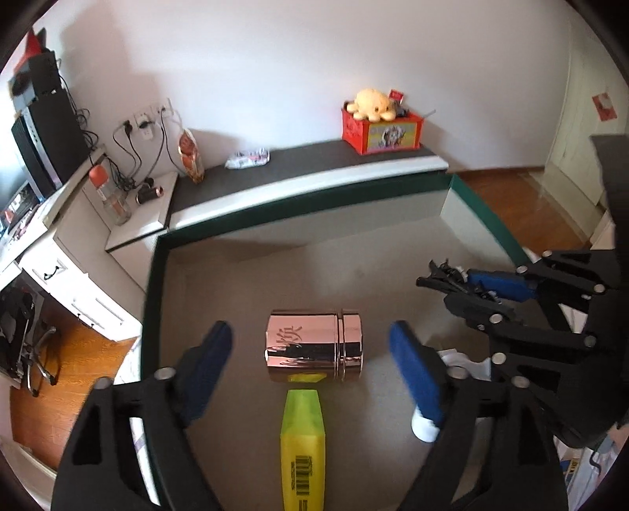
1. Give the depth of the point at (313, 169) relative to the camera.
The point at (313, 169) sits about 35.0 inches away.
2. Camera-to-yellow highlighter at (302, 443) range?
About 4.2 inches.
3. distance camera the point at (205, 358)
Maybe 3.2 inches.
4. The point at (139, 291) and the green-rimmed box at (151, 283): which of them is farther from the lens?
Probably the point at (139, 291).
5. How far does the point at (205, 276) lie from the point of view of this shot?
I'd estimate 7.9 inches.
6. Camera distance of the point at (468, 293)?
The point at (468, 293) sits about 5.5 inches away.
